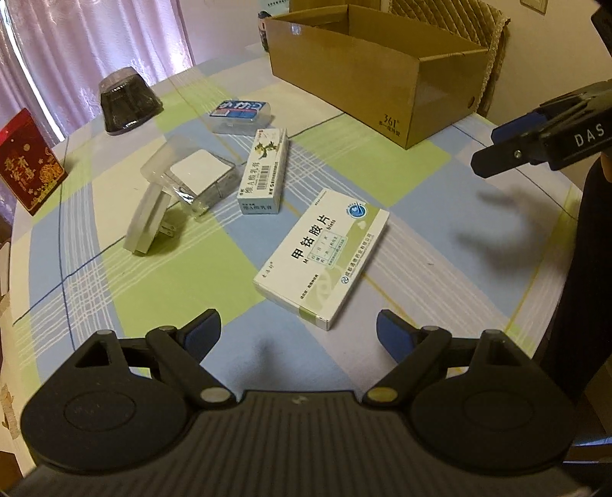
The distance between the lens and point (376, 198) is thirty centimetres.
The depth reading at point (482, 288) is twenty-three centimetres.
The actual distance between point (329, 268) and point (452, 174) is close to twenty-two centimetres.
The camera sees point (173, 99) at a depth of forty-nine centimetres.
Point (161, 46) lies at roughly one hundred six centimetres from the camera.
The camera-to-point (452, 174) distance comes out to thirty-one centimetres.
